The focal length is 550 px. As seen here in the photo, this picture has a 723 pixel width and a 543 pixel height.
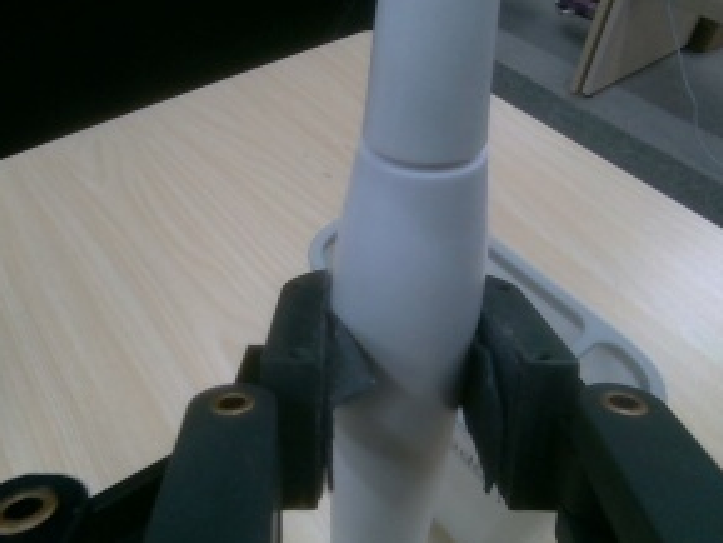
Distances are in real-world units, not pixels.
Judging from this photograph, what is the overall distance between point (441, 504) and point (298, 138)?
13.19 inches

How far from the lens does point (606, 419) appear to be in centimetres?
6.7

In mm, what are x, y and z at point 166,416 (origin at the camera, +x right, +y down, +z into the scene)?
(-113, 84, 308)

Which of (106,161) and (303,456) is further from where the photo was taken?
(106,161)

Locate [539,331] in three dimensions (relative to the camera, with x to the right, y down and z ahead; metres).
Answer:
(0.026, 0.009, 0.082)

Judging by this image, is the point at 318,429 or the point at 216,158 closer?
the point at 318,429

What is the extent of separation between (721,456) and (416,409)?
0.948 ft

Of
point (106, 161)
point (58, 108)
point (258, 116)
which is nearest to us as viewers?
point (106, 161)

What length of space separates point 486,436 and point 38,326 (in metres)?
0.350

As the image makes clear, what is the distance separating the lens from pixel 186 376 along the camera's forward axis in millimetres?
325

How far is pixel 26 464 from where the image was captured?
289 millimetres

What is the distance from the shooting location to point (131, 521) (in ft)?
0.209

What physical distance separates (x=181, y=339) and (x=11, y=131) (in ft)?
1.237

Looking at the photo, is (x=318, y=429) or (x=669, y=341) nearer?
(x=318, y=429)

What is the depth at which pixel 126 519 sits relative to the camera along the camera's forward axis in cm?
6.3

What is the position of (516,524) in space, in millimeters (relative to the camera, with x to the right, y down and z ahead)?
(62, 102, 219)

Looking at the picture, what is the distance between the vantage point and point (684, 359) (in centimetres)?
34.0

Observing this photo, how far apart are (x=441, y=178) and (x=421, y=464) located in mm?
58

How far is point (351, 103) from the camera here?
52.0cm

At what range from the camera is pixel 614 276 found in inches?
15.09

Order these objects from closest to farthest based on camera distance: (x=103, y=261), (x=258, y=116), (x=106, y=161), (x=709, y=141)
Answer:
(x=103, y=261), (x=106, y=161), (x=258, y=116), (x=709, y=141)

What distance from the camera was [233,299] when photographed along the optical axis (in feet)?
1.197

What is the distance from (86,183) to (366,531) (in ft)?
1.347
